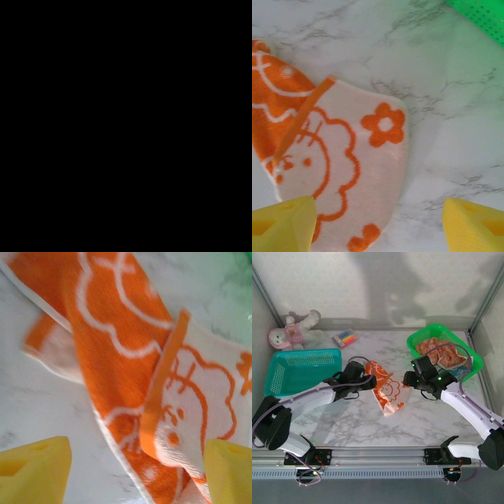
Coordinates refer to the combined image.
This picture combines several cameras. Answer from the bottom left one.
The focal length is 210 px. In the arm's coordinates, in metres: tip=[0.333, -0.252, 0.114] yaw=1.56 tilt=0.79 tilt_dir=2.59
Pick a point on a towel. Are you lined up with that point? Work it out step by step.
Towel: at (120, 334)
Where the gripper would land if it went straight down: (84, 430)
Offset right in the picture ≈ 0.020 m
Offset up in the picture ≈ 0.081 m
Picture right, in the arm's axes = (cos(yaw), sin(yaw)) = (cos(1.56), sin(1.56)) = (0.011, 1.000)
Picture up, in the arm's axes = (-sin(yaw), cos(yaw)) = (-1.000, 0.011)
Move = offset right × picture right + offset up × picture up = 0.020 × (0.011, 1.000) + 0.081 × (-1.000, 0.011) = (-0.081, 0.021) m
Target = tip + move = (0.333, -0.252) + (-0.081, 0.021) = (0.252, -0.231) m
Distance to move = √((-0.081)² + 0.021²) = 0.084 m
Lined up (within 0.02 m)? 0.084 ≥ 0.02, so no
